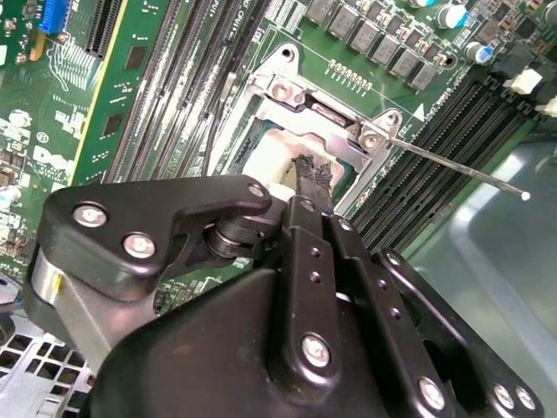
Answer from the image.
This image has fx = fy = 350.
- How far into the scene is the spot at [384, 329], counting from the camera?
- 77 millimetres, roughly.
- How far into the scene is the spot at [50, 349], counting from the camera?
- 245 millimetres, roughly.
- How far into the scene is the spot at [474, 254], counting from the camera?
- 168 millimetres, roughly.
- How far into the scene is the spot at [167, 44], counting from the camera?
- 137 millimetres, roughly.
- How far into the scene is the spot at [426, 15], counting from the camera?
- 136 millimetres, roughly.
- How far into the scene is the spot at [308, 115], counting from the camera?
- 151 millimetres, roughly.
